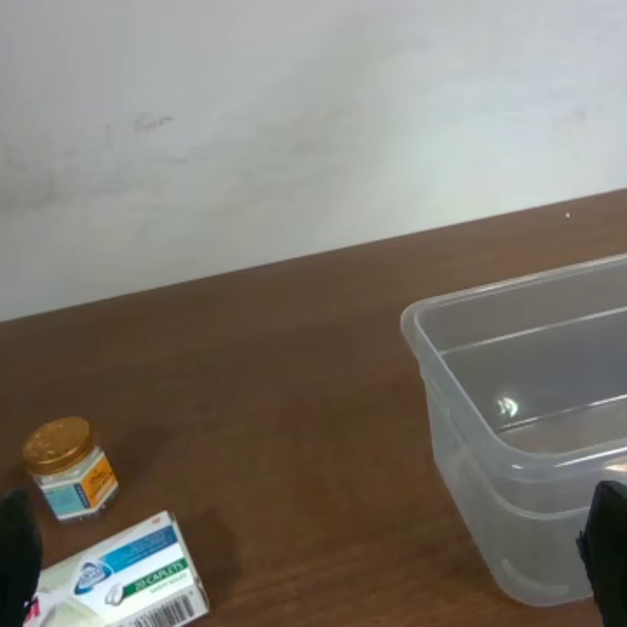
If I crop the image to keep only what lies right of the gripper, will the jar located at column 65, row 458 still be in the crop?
no
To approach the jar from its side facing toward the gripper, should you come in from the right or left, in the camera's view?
right
